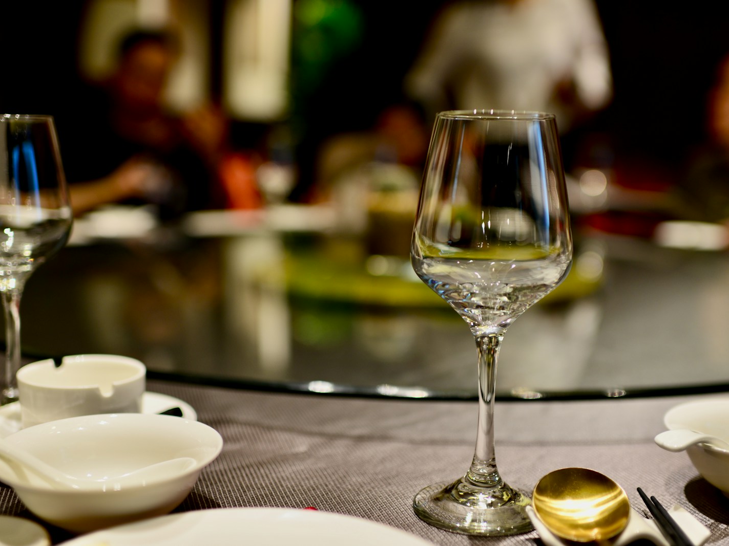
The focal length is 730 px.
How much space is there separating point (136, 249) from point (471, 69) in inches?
78.2

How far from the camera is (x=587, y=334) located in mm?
1362

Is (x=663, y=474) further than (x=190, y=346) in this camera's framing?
No

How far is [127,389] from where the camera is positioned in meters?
0.67

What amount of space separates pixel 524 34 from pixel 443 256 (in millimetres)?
3054

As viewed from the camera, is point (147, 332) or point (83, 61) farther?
point (83, 61)

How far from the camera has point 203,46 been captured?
23.4ft

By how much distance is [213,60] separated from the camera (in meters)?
7.18

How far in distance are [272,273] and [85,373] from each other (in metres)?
1.11

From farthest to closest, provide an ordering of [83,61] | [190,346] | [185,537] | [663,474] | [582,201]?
[83,61] → [582,201] → [190,346] → [663,474] → [185,537]

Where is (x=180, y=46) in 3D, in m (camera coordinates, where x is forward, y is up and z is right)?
(4.10, 1.27, -1.04)

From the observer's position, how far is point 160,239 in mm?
2282

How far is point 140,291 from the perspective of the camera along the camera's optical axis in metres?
1.62

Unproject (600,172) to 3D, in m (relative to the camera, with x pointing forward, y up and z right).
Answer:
(2.54, 0.35, 0.83)

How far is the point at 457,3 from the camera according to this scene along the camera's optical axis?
19.6ft

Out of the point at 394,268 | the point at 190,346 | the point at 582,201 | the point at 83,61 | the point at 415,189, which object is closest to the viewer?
the point at 190,346

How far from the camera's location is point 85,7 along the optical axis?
20.2 feet

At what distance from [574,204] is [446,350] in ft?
7.22

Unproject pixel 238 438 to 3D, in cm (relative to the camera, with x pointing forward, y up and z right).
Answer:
(75, -17, -13)

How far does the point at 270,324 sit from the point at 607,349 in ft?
2.02

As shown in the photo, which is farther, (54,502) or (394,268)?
(394,268)

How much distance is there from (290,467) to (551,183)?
344 mm

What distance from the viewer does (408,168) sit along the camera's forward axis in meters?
4.50
